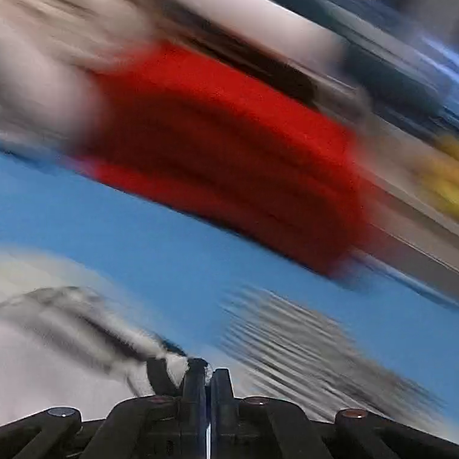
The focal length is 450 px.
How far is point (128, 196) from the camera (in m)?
0.75
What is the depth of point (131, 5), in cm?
68.1
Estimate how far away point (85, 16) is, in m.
0.66
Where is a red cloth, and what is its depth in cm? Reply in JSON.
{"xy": [195, 136], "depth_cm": 69.2}
